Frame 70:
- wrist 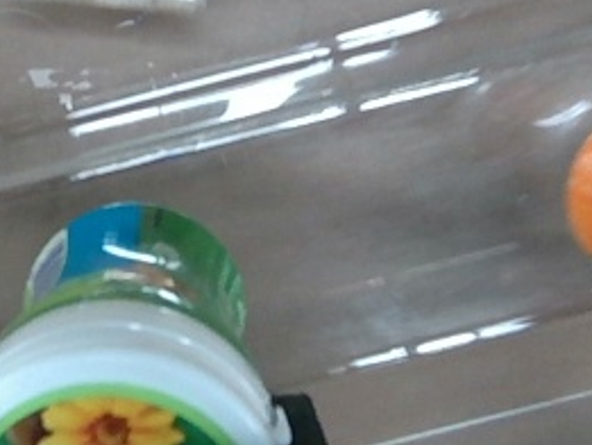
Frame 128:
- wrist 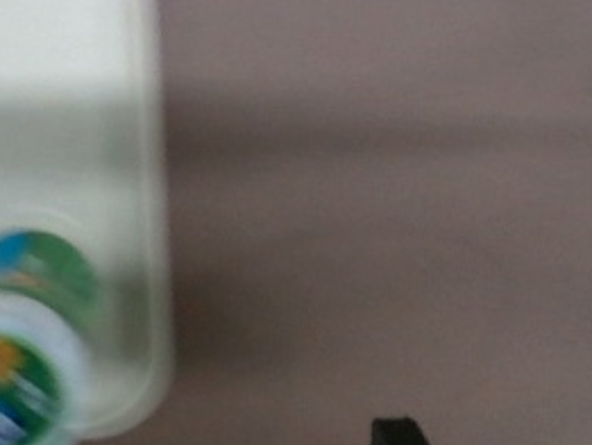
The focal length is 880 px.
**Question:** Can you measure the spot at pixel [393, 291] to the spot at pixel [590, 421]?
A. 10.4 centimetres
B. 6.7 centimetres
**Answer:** A.

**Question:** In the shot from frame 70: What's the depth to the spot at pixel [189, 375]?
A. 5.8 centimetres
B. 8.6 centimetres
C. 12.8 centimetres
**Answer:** C.

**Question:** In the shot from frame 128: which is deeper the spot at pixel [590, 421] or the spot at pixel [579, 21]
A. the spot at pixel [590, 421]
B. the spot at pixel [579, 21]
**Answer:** A.

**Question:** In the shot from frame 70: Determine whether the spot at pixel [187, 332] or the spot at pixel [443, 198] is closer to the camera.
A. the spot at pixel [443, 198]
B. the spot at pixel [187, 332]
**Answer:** B.

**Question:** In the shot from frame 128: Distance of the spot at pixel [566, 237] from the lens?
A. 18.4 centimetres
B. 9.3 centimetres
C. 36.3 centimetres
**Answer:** C.

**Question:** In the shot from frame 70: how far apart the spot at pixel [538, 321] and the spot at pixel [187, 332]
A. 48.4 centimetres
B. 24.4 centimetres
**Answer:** B.

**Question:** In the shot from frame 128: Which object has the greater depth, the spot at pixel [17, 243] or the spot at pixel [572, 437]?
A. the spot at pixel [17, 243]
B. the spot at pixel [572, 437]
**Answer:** B.

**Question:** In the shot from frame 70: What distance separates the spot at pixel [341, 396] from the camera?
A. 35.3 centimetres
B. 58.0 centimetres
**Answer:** A.

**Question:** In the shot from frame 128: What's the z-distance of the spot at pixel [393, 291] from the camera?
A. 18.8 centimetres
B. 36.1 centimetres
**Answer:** B.

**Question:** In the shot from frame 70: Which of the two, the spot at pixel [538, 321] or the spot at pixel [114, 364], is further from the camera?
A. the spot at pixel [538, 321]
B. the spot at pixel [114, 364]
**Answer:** A.

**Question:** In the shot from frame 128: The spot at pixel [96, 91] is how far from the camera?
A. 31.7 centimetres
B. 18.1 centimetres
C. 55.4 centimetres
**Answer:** A.

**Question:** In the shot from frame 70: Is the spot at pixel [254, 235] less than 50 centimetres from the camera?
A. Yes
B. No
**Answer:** A.

